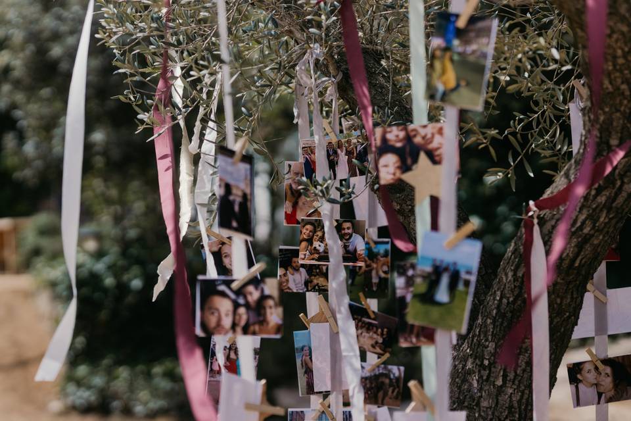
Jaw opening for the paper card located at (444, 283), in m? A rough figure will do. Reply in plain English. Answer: Somewhere near 0.1 metres.
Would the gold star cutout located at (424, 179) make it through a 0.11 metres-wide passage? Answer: yes
